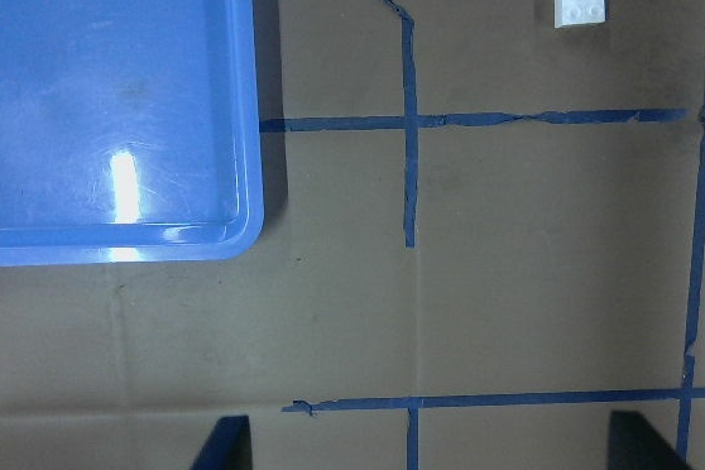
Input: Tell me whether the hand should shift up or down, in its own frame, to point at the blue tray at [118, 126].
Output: It's up in the gripper's frame.
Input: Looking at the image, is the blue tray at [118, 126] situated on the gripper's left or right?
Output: Left for the blue tray at [118, 126].
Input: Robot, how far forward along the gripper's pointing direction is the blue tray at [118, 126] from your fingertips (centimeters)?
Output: Close to 31.2 centimetres.
